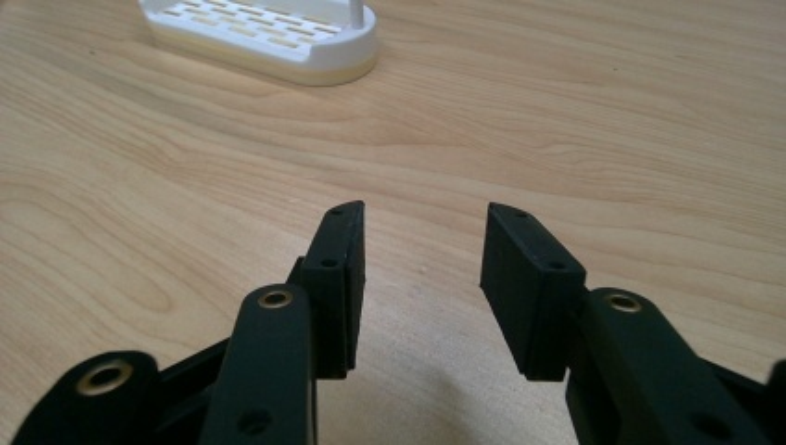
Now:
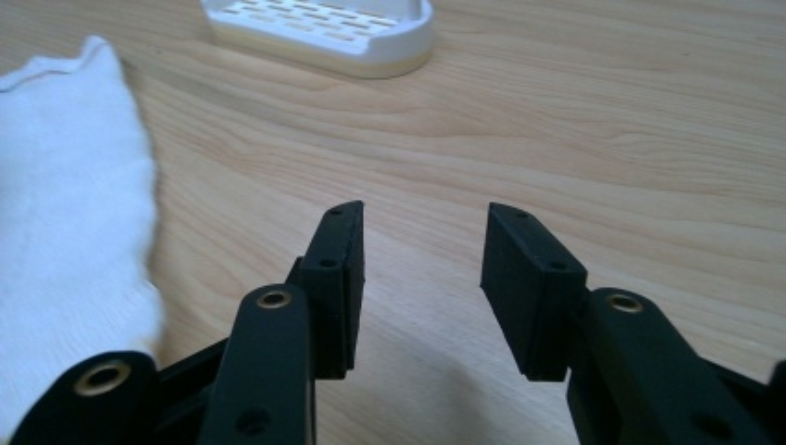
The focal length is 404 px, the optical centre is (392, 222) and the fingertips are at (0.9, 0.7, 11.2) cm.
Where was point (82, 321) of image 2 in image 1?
out of view
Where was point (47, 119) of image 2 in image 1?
out of view
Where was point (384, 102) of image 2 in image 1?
[326, 110]
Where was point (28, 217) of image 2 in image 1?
out of view
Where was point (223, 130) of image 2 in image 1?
[158, 137]
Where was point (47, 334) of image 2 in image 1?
out of view
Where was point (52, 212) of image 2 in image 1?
out of view
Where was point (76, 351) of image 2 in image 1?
out of view
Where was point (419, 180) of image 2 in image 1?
[358, 189]
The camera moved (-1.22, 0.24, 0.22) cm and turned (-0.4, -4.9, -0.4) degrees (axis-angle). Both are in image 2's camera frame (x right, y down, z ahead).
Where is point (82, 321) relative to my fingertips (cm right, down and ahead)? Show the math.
Match in image 1: out of view, so can't triangulate
Estimated depth ≈ 13.3 cm
Right of the camera = (x - centre x) × depth / focal length = (82 - 392) × 13.3 / 404 = -10.2 cm
Down from the camera = (y - centre y) × depth / focal length = (321 - 222) × 13.3 / 404 = 3.3 cm
Offset = (right, down, depth) - fingertips = (-10.2, 3.3, 13.3) - (0.9, 0.7, 11.2) = (-11.1, 2.6, 2.1) cm
Between the fingers? no
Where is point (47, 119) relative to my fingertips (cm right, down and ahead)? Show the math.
Match in image 1: out of view, so can't triangulate
Estimated depth ≈ 21.4 cm
Right of the camera ≈ -18.5 cm
Down from the camera ≈ -5.5 cm
Offset = (right, down, depth) - fingertips = (-18.5, -5.5, 21.4) - (0.9, 0.7, 11.2) = (-19.4, -6.2, 10.2) cm
Between the fingers? no
